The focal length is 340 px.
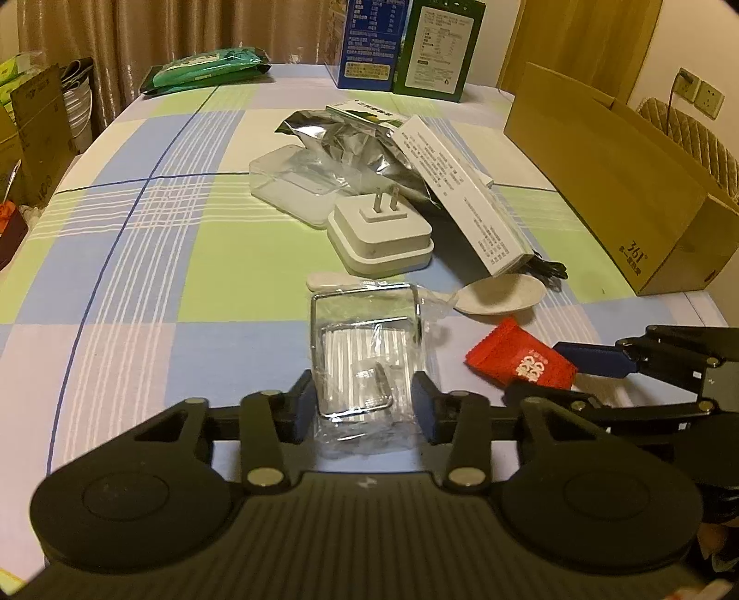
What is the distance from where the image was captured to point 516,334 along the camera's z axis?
0.188 meters

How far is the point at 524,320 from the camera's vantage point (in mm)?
224

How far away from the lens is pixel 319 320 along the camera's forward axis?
161 mm

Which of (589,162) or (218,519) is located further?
(589,162)

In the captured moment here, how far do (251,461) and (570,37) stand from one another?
39.55 inches

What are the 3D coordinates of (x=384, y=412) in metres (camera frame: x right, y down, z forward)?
(0.007, 0.049, 0.141)

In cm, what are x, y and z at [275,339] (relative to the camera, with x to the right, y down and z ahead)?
(-5.1, 2.4, 18.9)

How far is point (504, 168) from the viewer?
384 millimetres

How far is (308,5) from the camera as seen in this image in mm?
1001

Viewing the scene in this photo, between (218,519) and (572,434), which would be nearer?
(218,519)

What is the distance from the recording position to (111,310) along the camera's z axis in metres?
0.180

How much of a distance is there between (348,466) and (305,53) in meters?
1.531

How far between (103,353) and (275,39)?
57.35 inches

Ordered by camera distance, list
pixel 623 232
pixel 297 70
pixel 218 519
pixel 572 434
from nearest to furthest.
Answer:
pixel 218 519 < pixel 572 434 < pixel 623 232 < pixel 297 70

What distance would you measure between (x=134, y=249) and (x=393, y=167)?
0.206m

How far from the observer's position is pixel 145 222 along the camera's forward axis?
23.6 cm

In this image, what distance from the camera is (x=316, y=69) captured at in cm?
56.2

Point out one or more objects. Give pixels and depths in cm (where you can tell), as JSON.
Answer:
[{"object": "clear lid", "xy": [290, 184]}, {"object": "foil bag", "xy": [350, 138], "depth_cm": 26.7}, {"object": "cardboard box", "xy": [614, 175], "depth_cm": 27.6}, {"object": "white medicine box", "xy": [462, 194], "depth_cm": 20.4}, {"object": "metal wire hook", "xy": [364, 364]}, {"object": "white plug adapter", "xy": [380, 235], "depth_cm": 21.8}]
